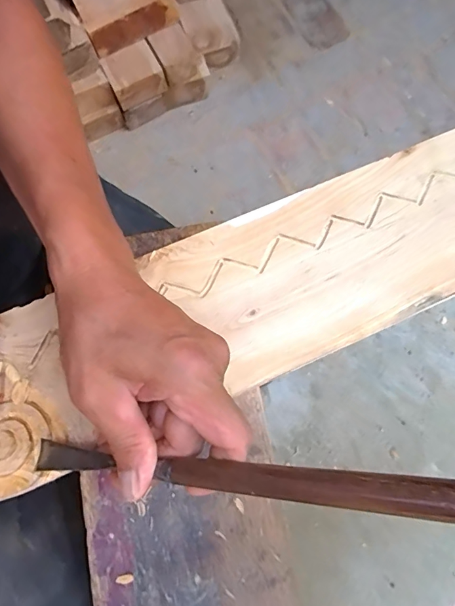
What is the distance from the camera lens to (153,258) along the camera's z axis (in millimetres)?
315

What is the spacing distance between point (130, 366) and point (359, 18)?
4.003 feet

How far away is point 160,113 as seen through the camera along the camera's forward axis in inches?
39.92

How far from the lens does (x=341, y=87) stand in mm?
1051

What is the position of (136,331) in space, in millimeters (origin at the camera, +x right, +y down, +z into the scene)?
(-47, 15, 225)

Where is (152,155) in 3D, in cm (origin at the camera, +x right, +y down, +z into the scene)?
(-18.0, -35.5, 103.7)

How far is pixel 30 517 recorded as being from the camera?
0.35 metres

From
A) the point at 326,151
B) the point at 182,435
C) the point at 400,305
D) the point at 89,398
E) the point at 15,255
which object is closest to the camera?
the point at 89,398

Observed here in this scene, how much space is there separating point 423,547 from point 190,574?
69.3cm

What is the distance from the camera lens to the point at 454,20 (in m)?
1.06

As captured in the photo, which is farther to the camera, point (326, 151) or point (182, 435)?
point (326, 151)

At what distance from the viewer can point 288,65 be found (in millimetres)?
1060

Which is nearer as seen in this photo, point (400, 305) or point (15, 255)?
point (400, 305)

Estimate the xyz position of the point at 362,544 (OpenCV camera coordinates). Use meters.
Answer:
(0.254, 0.454, 0.811)

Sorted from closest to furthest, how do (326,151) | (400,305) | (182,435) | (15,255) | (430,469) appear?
(182,435) → (400,305) → (15,255) → (430,469) → (326,151)

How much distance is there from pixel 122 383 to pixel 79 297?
0.174ft

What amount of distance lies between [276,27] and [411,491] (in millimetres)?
1175

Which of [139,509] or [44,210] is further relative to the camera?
[139,509]

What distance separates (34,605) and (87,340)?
233mm

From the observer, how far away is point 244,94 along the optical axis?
1030 mm

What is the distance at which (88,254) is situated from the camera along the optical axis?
0.25m

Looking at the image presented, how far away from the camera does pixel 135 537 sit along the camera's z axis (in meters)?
0.32

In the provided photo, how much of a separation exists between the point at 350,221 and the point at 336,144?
0.77 meters
